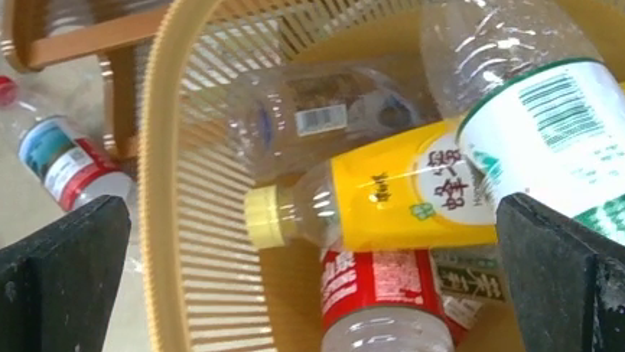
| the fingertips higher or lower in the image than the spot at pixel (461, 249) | higher |
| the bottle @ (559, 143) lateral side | right |
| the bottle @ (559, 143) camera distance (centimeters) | 21 |
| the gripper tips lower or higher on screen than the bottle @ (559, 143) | lower |
